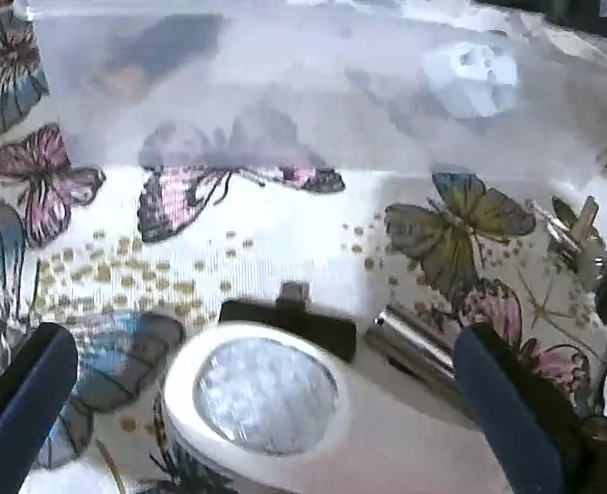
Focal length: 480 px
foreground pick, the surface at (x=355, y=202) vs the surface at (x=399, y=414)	surface at (x=399, y=414)
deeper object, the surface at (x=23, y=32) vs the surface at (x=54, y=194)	surface at (x=23, y=32)
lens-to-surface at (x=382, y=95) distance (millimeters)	156
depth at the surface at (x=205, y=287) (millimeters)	152
